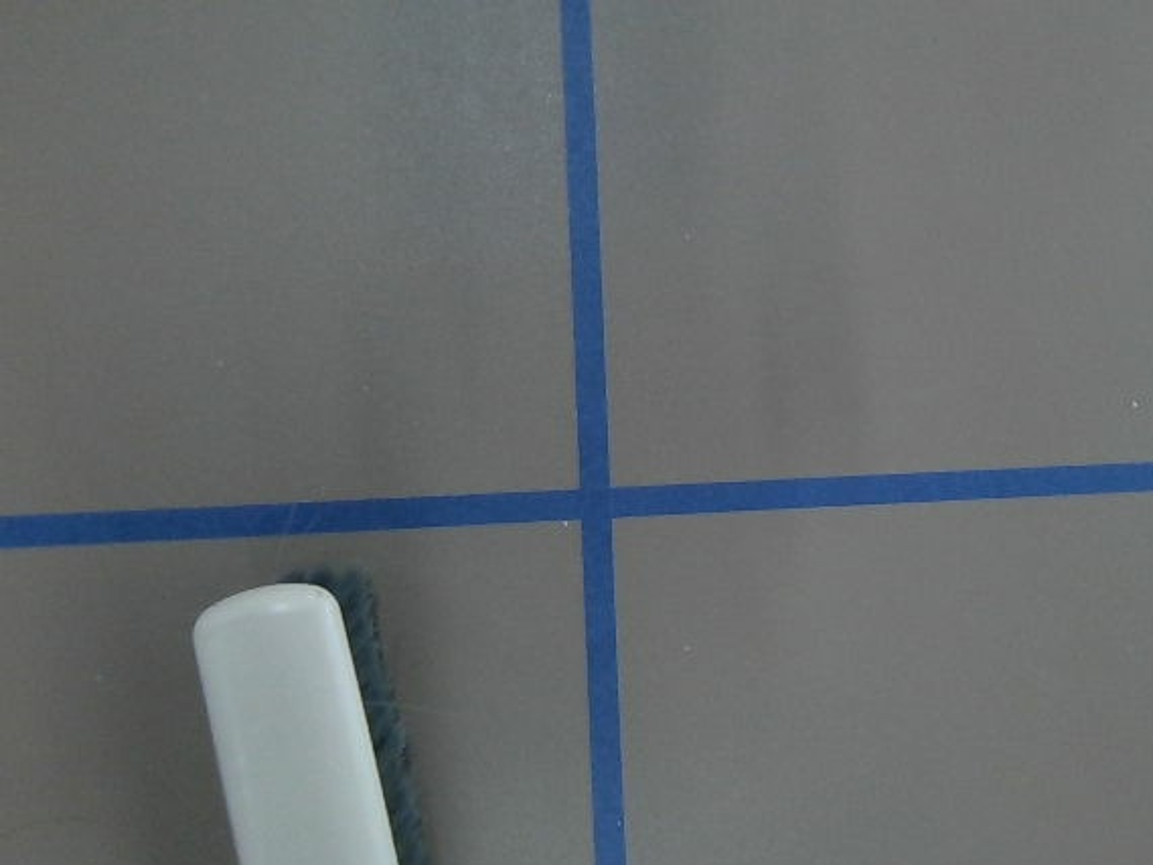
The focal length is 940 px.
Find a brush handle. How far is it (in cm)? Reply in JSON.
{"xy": [294, 754], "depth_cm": 23.9}
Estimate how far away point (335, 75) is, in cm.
29.5
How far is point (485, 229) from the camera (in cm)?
29.8
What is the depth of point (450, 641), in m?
0.295
